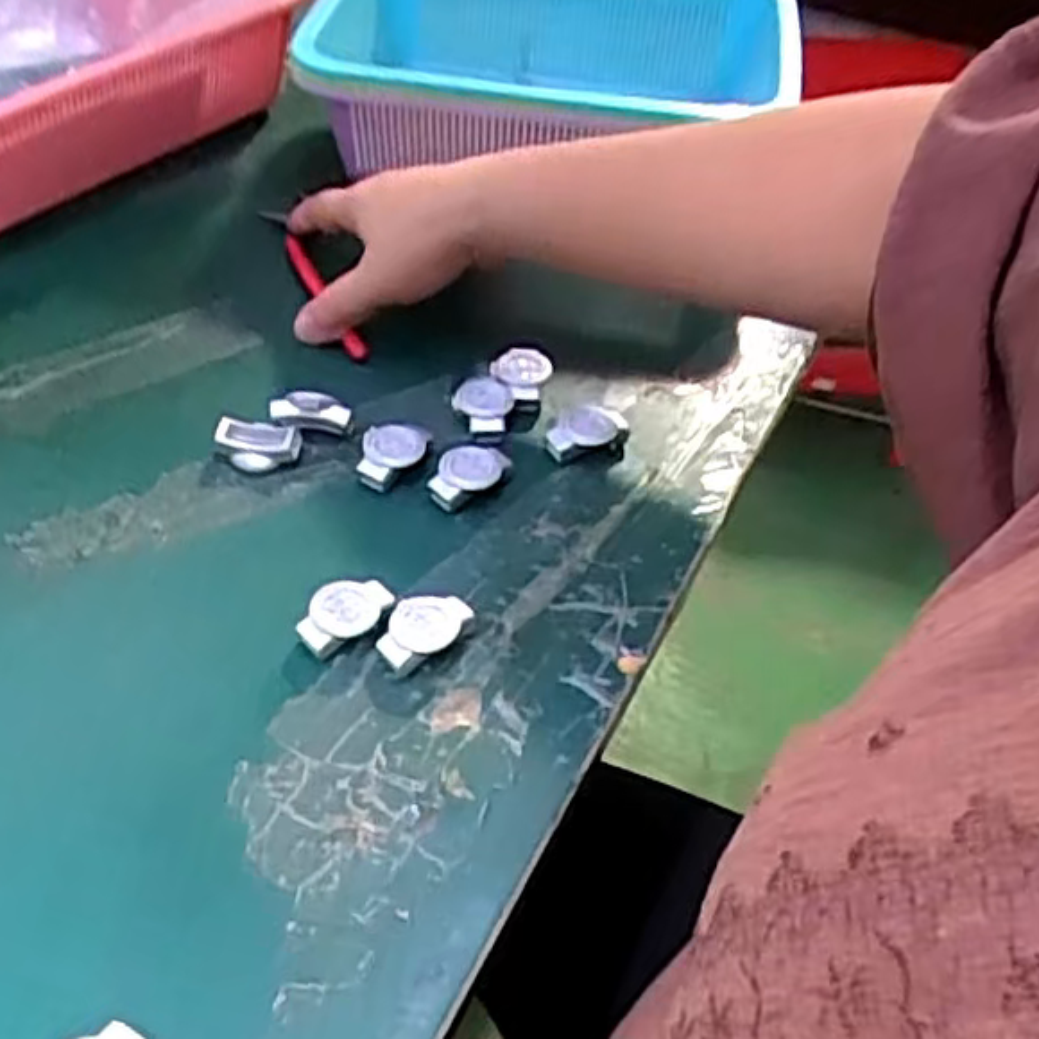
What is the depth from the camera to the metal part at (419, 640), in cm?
40.5
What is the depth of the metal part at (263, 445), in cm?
47.6
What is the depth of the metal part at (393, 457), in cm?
47.5
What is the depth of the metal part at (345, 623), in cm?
41.0
